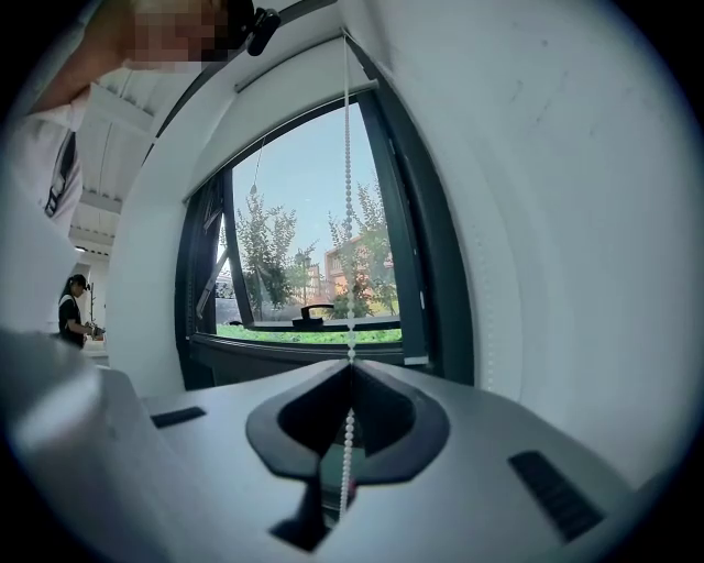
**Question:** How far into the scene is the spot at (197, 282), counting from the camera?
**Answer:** It's roughly 47.5 cm from the lens.

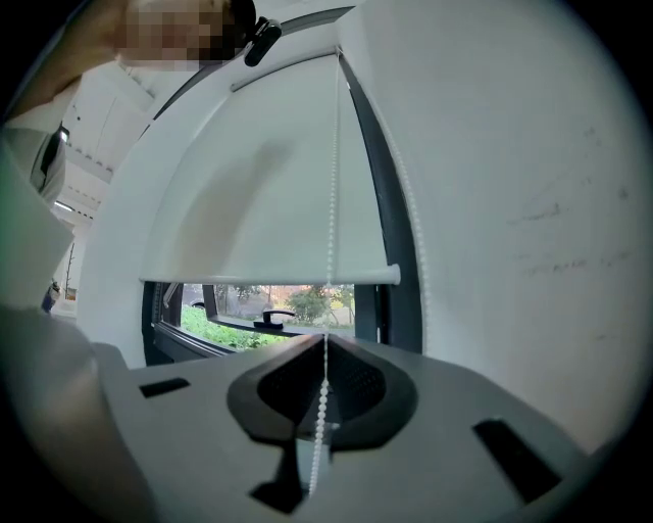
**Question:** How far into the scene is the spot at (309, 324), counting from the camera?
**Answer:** It's roughly 47.2 cm from the lens.

